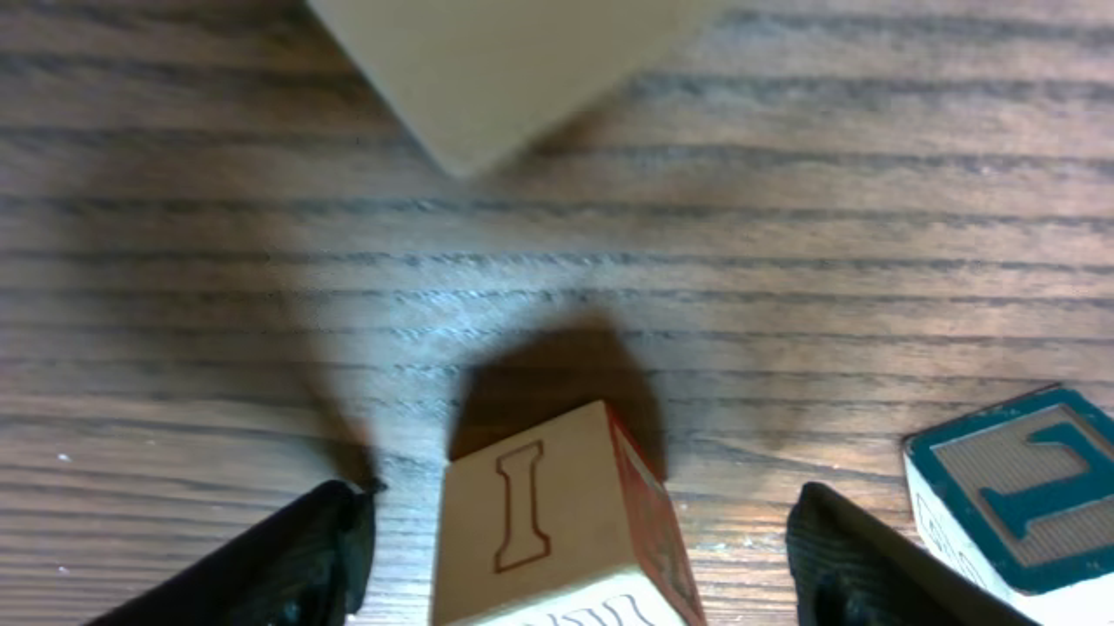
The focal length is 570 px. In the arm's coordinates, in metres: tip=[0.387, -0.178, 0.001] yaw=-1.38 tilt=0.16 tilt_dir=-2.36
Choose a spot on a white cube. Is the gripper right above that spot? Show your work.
White cube: pixel (559, 541)
Where the gripper would land: (549, 472)
Offset right in the image ≈ 0.000 m
Offset up in the image ≈ 0.014 m, ignoring height (the point only appears below the landing spot because of the viewpoint)
Image right, in the arm's axes = (cos(yaw), sin(yaw)) = (cos(-1.38), sin(-1.38)) = (0.190, -0.982)
Image up, in the arm's axes = (-sin(yaw), cos(yaw)) = (0.982, 0.190)
Move = offset right × image right + offset up × image up = 0.000 × (0.190, -0.982) + 0.014 × (0.982, 0.190) = (0.014, 0.003) m
Target = tip + move = (0.387, -0.178) + (0.014, 0.003) = (0.401, -0.175) m
Length of the move = √(0.014² + 0.003²) = 0.014 m
Lined up (within 0.02 m)? 0.014 < 0.02, so yes
